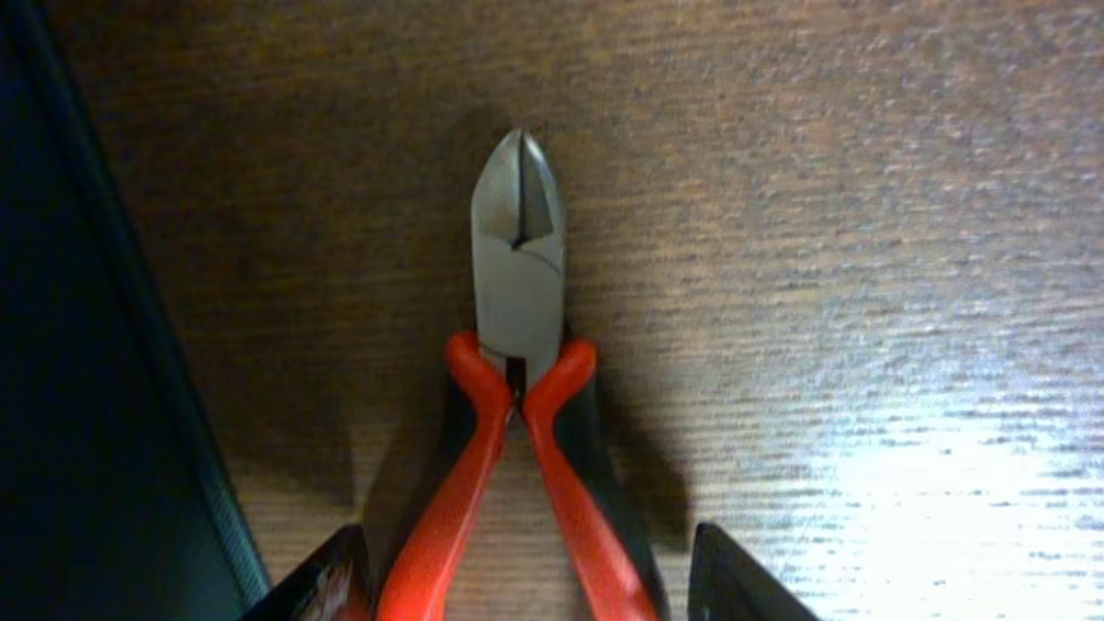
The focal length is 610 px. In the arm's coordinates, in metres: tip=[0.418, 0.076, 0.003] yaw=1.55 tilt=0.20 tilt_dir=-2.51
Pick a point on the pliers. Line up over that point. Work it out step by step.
Pliers: pixel (515, 370)
Going straight down, the gripper lands at: (543, 521)
Gap right in the picture ≈ -0.004 m
Gap up in the picture ≈ 0.029 m
Picture right, in the arm's axes = (cos(yaw), sin(yaw)) = (cos(1.55), sin(1.55)) = (0.021, 1.000)
Picture up, in the arm's axes = (-sin(yaw), cos(yaw)) = (-1.000, 0.021)
Move = gap right × picture right + gap up × picture up = -0.004 × (0.021, 1.000) + 0.029 × (-1.000, 0.021) = (-0.029, -0.003) m
Target = tip + move = (0.418, 0.076) + (-0.029, -0.003) = (0.389, 0.073) m
Distance to move = √((-0.029)² + (-0.003)²) = 0.029 m
Lined up to begin with (within 0.02 m)? 0.029 ≥ 0.02, so no
